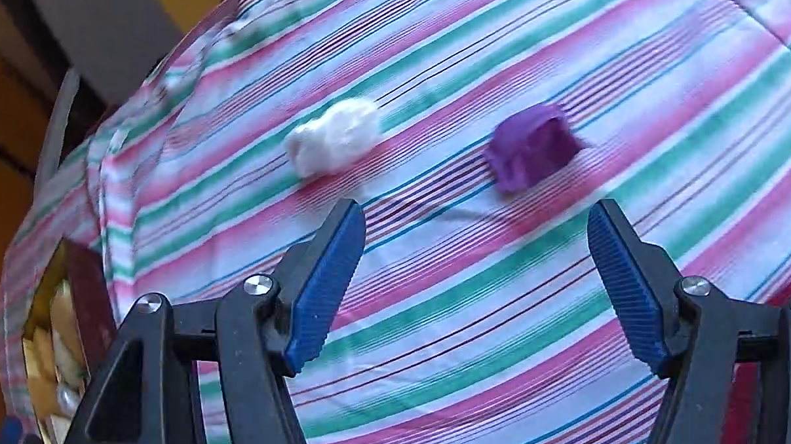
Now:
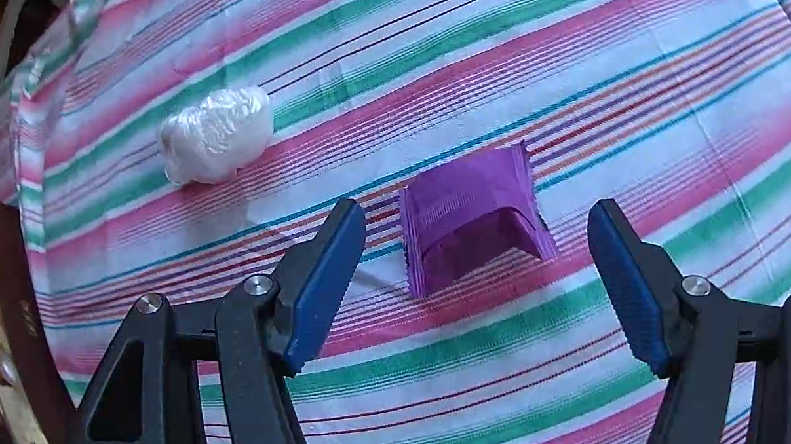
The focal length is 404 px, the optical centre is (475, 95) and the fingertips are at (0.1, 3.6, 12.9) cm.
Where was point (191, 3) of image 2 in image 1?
[288, 64]
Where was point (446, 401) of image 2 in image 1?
[534, 294]
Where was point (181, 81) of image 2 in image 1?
[289, 117]
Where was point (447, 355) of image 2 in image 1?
[531, 254]
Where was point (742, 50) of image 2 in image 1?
[697, 23]
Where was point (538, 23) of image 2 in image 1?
[557, 36]
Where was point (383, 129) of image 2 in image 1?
[463, 117]
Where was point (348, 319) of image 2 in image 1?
[451, 249]
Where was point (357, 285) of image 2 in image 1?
[457, 221]
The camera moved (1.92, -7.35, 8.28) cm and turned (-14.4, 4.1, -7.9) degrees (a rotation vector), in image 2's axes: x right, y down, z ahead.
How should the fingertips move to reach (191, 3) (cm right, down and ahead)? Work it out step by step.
Match in image 1: (288, 64)
Lens distortion: too large to triangulate
Depth by eye ≈ 23.9 cm
Right of the camera ≈ -21.1 cm
Down from the camera ≈ -6.8 cm
Offset = (right, down, depth) - fingertips = (-21.1, -6.8, 23.9) - (0.1, 3.6, 12.9) = (-21.2, -10.4, 11.0) cm
Between the fingers? no
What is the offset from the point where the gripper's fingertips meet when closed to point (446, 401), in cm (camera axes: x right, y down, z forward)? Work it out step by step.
Match in image 1: (534, 294)
Lens distortion: too large to triangulate
Depth by eye ≈ 13.6 cm
Right of the camera ≈ -1.2 cm
Down from the camera ≈ 13.2 cm
Offset = (right, down, depth) - fingertips = (-1.2, 13.2, 13.6) - (0.1, 3.6, 12.9) = (-1.3, 9.6, 0.7) cm
Between the fingers? no
